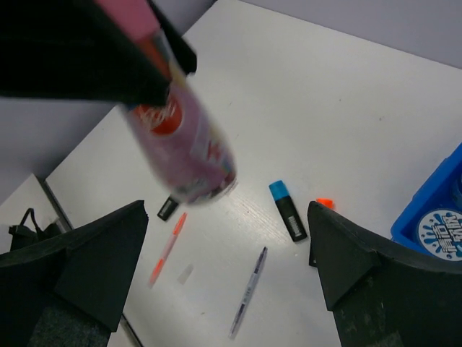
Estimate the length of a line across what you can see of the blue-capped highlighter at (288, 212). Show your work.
Actual span ~ 10.4 cm
Edge pixels: (275, 182), (300, 240)
Span in the image = sqrt((300 - 275)**2 + (240 - 182)**2) = 63 px
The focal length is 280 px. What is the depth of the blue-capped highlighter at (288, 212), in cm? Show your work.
Distance = focal length * actual span / span in the image = 280 * 10.4 / 63 = 46.2 cm
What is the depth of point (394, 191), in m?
0.430
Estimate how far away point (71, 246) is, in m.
0.085
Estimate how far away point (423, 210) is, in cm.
34.0
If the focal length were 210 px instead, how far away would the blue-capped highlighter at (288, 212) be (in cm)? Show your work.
Distance = focal length * actual span / span in the image = 210 * 10.4 / 63 = 34.7 cm
